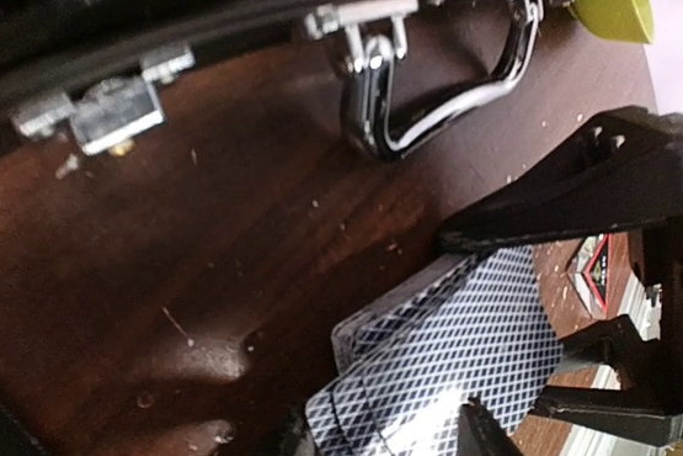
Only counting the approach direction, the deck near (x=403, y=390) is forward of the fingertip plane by 1 cm.
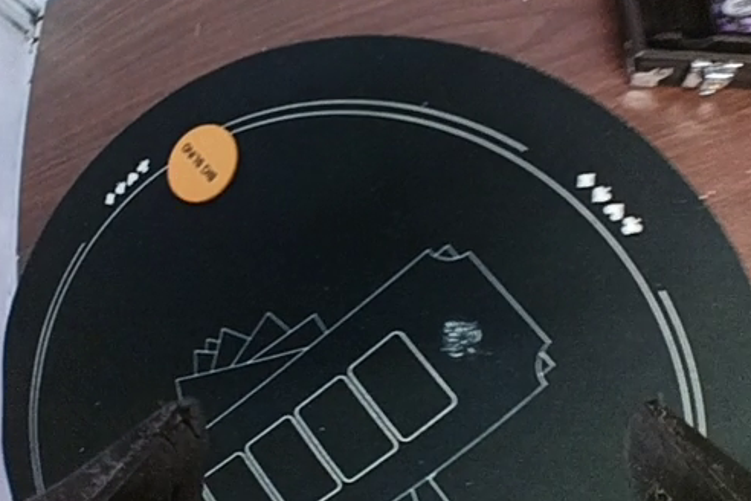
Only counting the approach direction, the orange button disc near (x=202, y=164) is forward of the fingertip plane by 20 cm.
